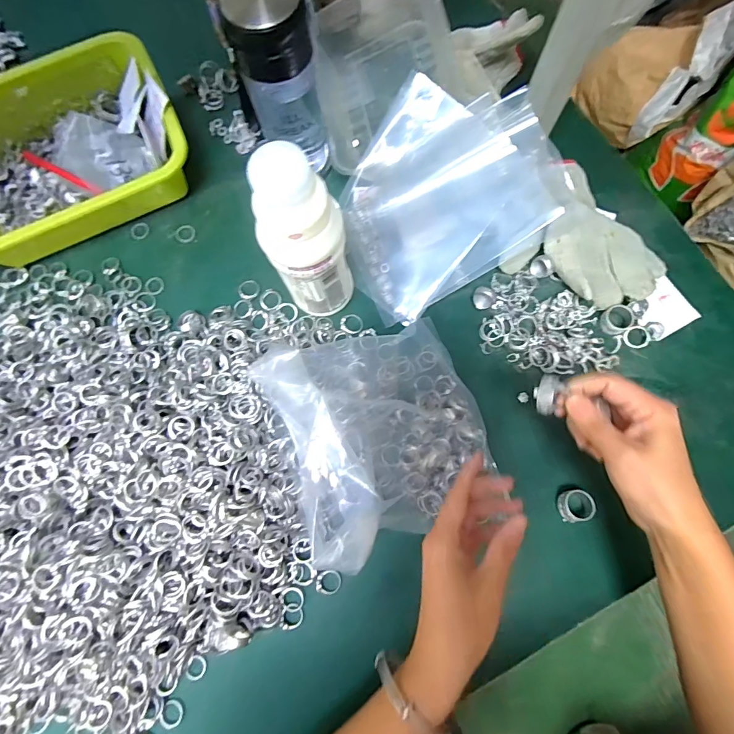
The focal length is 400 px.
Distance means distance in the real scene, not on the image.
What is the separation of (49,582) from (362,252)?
0.406 m

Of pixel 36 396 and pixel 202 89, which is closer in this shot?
pixel 36 396

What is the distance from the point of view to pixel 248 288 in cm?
44.0

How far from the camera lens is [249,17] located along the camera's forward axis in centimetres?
30.4

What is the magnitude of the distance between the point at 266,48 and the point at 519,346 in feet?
1.135

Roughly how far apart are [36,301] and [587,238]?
584 mm

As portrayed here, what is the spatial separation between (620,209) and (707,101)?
949 mm

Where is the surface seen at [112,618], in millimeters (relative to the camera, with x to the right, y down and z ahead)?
(-210, 207, 331)

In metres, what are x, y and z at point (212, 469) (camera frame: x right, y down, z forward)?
(-0.133, 0.088, 0.345)

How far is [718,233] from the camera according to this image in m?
1.018

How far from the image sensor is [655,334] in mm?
413

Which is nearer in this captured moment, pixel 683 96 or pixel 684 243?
pixel 684 243

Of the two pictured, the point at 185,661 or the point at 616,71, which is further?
the point at 616,71

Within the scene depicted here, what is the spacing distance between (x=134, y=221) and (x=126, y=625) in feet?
1.346

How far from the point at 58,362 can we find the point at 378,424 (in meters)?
0.331

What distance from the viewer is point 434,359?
41.1cm

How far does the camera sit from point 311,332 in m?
0.418

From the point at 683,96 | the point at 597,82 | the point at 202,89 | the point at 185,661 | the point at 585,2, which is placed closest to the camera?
the point at 585,2

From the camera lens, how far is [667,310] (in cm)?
42.1

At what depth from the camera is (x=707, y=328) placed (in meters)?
0.416

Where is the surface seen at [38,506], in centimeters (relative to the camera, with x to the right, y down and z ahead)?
(-27.8, 11.9, 34.0)

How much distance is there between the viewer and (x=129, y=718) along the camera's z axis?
0.345 metres

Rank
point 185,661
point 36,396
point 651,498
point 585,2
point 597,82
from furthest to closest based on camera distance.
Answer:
point 597,82
point 36,396
point 185,661
point 585,2
point 651,498
